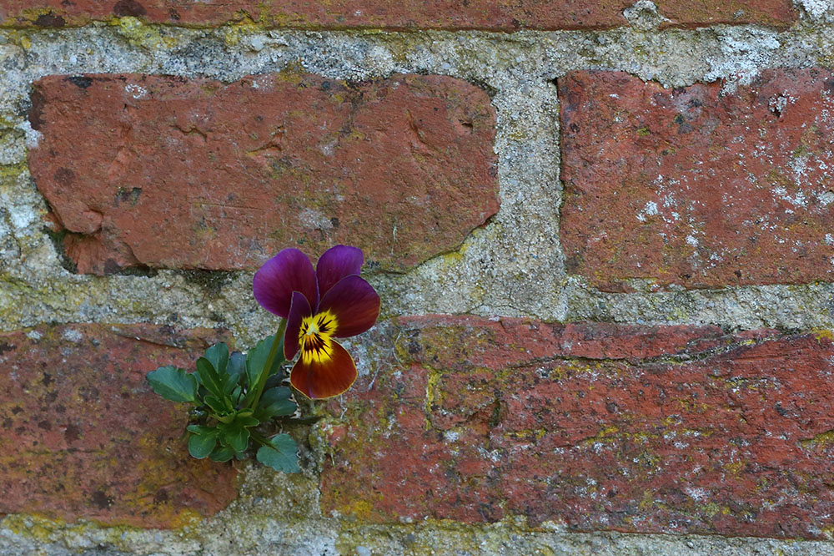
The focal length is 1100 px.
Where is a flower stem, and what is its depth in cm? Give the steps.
Position in the image: (268, 364)
Edge pixels: (251, 408), (285, 319)
Size in pixels = √((285 − 251)² + (408 − 319)²) = 95 px
Real size ≈ 4.2 cm
Distance = focal length × real size ÷ size in pixels = 1100 × 4.2 ÷ 95 = 48.6 cm
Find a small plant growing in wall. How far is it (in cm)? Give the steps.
Position in the image: (261, 369)
Edge pixels: (194, 456), (361, 250)
Size in pixels = √((361 − 194)² + (456 − 250)²) = 265 px
Real size ≈ 11.6 cm
Distance = focal length × real size ÷ size in pixels = 1100 × 11.6 ÷ 265 = 48.2 cm
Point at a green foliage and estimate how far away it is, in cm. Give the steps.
Position in the image: (233, 403)
Edge pixels: (160, 366), (297, 457)
Size in pixels = √((297 − 160)² + (457 − 366)²) = 164 px
Real size ≈ 7.5 cm
Distance = focal length × real size ÷ size in pixels = 1100 × 7.5 ÷ 164 = 50.3 cm
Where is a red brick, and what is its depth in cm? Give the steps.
Position in the image: (263, 168)
Edge pixels: (32, 168), (493, 168)
Size in pixels = 493 − 32 = 461 px
Real size ≈ 22.1 cm
Distance = focal length × real size ÷ size in pixels = 1100 × 22.1 ÷ 461 = 52.7 cm
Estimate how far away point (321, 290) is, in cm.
47.9
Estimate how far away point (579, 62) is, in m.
0.533
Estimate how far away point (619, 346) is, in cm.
52.5
